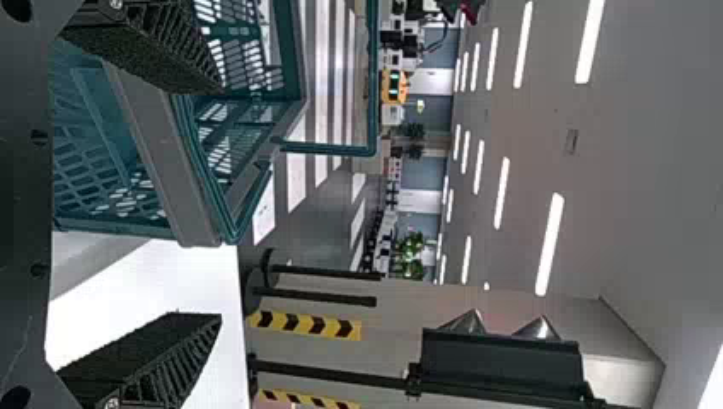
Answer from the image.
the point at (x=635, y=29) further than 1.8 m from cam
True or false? true
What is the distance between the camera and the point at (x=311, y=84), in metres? roughly 3.69 m
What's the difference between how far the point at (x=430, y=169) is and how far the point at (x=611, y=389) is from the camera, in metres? roughly 11.02 m
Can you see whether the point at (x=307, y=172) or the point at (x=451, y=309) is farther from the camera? the point at (x=307, y=172)
